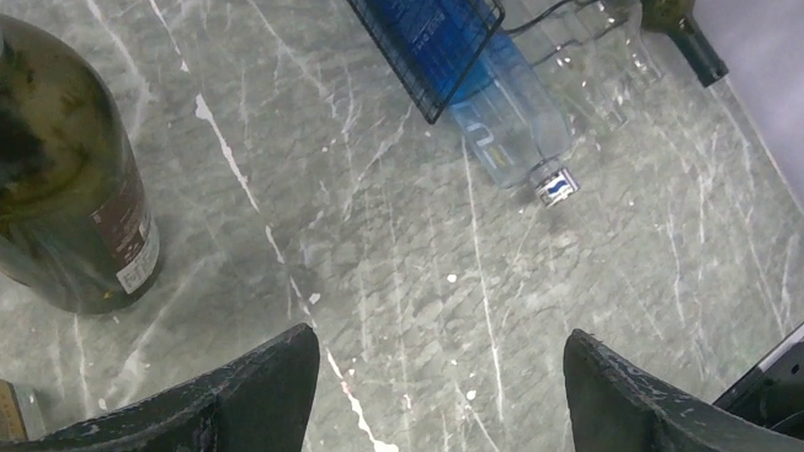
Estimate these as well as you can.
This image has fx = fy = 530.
How far must the jaws travel forward to reach the level of the wine bottle at [43, 205] in meters? Tell me briefly. Answer: It's 0.053 m.
Please say whether the wine bottle at [43, 205] lies to the right of the robot's hand. Return a boolean. Answer: false
